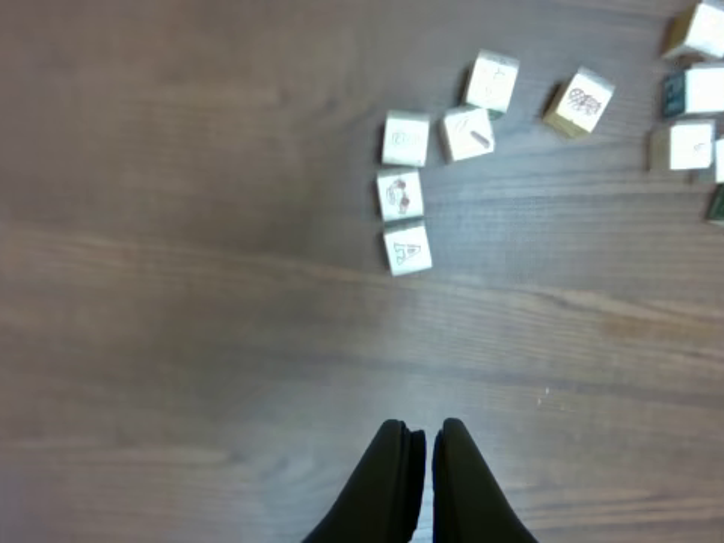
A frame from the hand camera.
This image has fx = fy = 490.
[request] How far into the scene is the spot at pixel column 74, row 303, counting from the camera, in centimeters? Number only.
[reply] 39.6
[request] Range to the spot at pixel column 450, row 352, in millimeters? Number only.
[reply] 384
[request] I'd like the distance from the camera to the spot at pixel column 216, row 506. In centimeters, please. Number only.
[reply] 41.2
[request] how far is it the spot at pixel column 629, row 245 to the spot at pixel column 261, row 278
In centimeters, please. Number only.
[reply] 28.7
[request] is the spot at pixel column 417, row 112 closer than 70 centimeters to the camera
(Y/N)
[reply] Y.
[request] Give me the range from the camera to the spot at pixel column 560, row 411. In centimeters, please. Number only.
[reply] 38.5
